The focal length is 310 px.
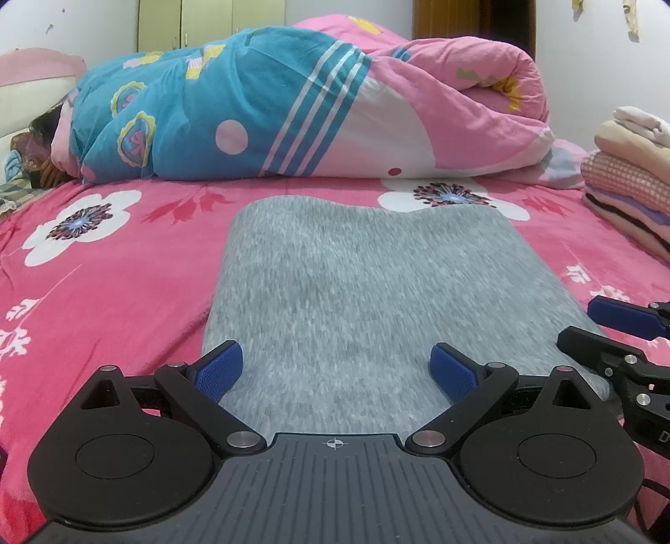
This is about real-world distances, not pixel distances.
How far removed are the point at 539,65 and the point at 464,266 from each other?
231.6 cm

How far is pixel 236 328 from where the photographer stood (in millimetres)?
169

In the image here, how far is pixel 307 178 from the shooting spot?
0.516 metres

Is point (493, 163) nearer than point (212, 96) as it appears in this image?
No

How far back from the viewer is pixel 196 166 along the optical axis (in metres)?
0.490

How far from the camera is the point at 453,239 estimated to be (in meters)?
0.226

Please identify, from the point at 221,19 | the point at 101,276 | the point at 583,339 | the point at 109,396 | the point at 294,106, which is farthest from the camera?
the point at 221,19

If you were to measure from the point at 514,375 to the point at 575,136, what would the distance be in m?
2.048

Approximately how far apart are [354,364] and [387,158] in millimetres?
406

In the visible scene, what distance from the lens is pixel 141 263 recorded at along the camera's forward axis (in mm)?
289

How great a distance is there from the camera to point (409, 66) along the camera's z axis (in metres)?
0.390

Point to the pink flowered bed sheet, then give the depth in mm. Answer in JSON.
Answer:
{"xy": [105, 285], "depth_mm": 250}

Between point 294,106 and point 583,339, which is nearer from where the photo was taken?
point 583,339

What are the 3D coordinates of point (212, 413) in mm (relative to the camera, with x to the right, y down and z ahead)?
(-31, 34, 68)

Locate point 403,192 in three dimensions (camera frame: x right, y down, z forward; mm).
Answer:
(107, -135, 490)

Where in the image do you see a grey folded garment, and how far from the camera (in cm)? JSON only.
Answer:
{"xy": [356, 293], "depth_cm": 18.3}

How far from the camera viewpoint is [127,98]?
0.544m

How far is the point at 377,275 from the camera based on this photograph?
0.650 ft

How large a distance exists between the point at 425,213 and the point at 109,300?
11.39 inches
